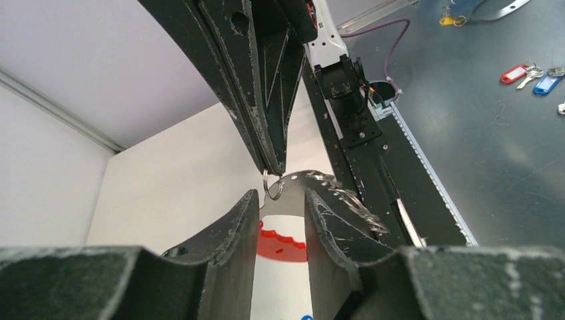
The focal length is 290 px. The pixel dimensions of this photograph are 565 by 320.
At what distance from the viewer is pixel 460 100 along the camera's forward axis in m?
0.53

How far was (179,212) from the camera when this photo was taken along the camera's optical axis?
691 mm

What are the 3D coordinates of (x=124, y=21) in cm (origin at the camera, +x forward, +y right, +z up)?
(70.1, -39.4, 34.6)

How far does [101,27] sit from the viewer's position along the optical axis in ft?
2.31

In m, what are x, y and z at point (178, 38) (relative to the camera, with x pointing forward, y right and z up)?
(0.128, -0.047, 0.055)

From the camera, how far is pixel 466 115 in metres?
0.51

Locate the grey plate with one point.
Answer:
[312, 183]

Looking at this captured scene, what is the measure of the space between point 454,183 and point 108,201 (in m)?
0.88

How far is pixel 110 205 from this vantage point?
82.6 cm

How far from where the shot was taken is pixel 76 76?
789 mm

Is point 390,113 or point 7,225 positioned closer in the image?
point 390,113

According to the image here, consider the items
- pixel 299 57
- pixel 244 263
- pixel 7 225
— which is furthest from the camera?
pixel 7 225

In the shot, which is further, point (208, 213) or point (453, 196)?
point (208, 213)

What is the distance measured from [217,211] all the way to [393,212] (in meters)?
0.37

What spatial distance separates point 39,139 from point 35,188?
144 millimetres

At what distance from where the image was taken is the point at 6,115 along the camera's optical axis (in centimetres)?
72.8

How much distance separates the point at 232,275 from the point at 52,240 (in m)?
0.88

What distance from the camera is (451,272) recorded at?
1.27 inches
